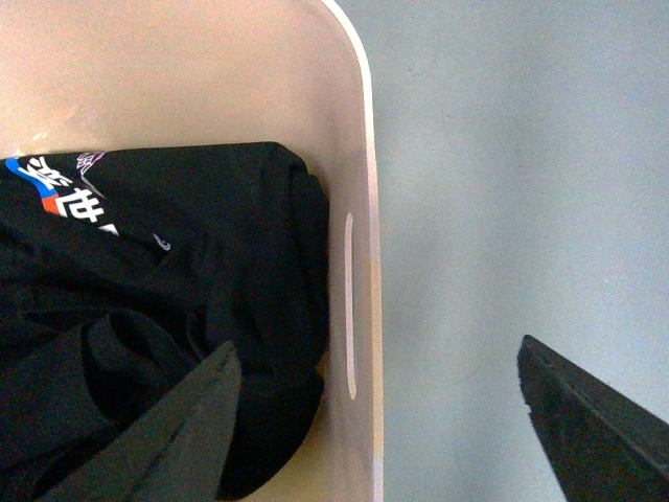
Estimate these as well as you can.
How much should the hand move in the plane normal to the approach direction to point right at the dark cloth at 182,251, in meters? 0.120 metres to the left, then 0.079 metres down
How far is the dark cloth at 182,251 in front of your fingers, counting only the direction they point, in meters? 0.188 metres
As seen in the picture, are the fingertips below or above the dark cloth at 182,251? below
